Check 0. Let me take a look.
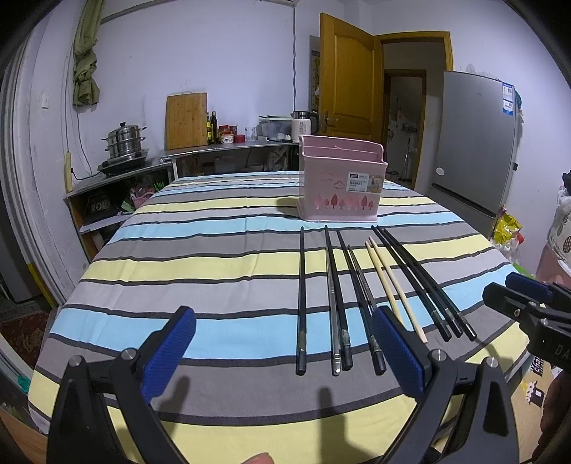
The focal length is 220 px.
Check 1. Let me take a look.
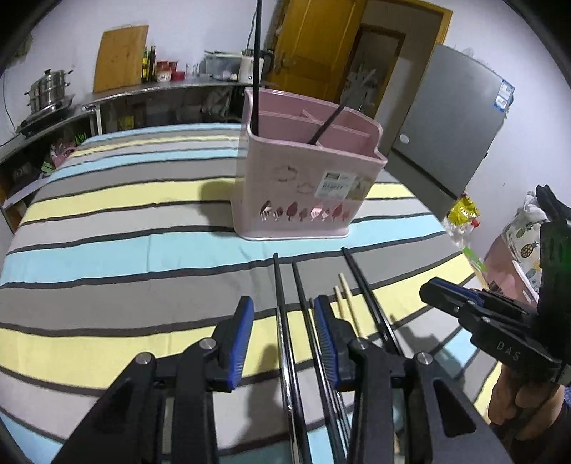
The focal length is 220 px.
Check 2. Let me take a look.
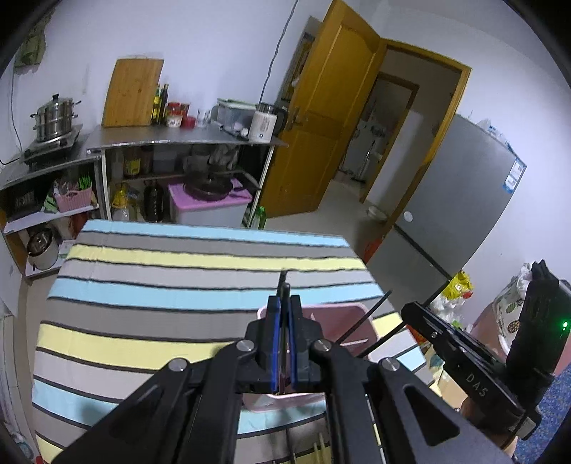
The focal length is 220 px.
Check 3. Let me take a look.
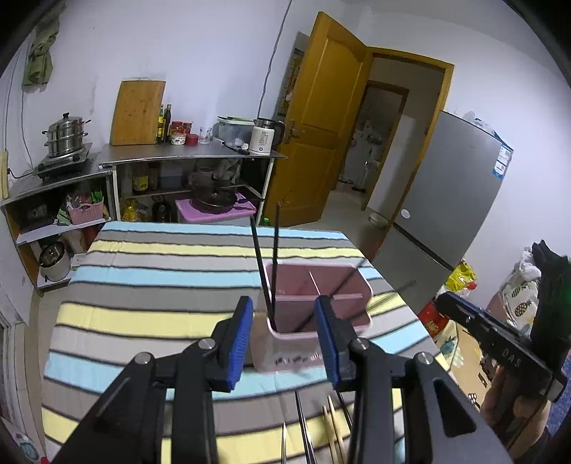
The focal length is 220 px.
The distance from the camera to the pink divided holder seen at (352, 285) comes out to 0.317 m.
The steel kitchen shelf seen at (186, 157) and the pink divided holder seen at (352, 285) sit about 1.065 m from each other.
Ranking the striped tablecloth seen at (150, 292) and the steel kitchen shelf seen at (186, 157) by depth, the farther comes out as the steel kitchen shelf.
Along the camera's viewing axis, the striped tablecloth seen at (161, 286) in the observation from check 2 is 0.342 m out.
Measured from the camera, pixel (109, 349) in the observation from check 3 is 0.224 m away.
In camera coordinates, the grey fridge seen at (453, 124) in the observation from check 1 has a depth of 0.731 m.
